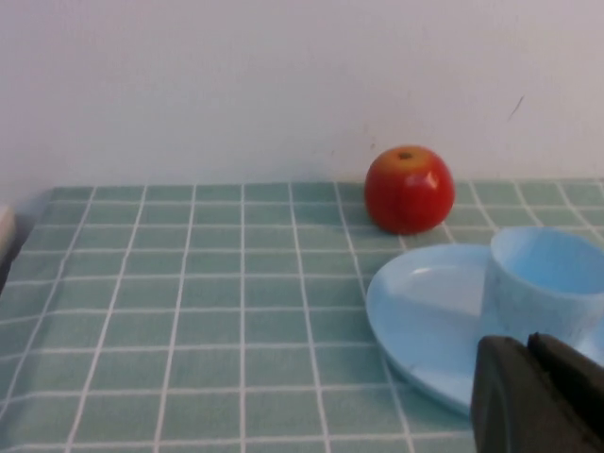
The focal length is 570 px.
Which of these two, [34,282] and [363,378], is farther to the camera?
[34,282]

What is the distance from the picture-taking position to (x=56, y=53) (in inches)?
20.49

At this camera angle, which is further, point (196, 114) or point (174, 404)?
point (196, 114)

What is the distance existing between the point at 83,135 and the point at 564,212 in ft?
1.577

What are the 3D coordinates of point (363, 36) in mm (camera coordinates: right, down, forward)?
(56, -184, 540)

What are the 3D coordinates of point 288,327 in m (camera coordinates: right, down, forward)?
(-0.012, 0.070, 0.421)

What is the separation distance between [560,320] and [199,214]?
33.8 centimetres

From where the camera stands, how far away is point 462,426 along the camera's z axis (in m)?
0.348

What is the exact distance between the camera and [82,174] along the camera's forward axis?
58.6cm

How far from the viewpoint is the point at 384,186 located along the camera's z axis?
508 millimetres

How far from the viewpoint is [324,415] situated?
1.157 ft

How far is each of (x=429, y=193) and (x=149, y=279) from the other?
9.75 inches

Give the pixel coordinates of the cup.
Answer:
[547,283]

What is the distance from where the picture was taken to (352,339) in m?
0.412

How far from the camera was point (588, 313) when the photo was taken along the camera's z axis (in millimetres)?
326

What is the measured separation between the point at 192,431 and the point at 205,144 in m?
0.319

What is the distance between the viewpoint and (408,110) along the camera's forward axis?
0.585 m

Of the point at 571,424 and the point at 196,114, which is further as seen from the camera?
the point at 196,114
